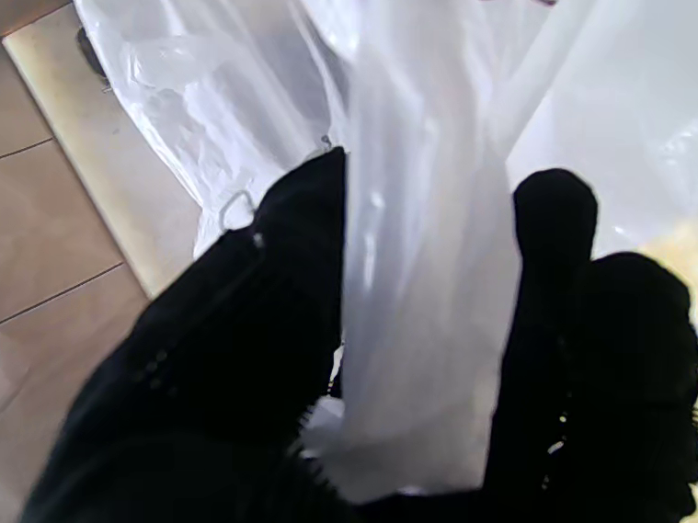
- Is distance camera to the spot at column 62, row 200 smaller than 1000 mm? Write 1 for yes and 0 for no.
- 1
- So how far away from us is the spot at column 650, row 98 in this picture?
- 247 mm
- Checking: how far is the spot at column 108, row 214 from my camera right now?
- 640 mm
- Please compare the spot at column 683, row 185 and the spot at column 137, row 270 and say which is nearer to the camera.
- the spot at column 683, row 185
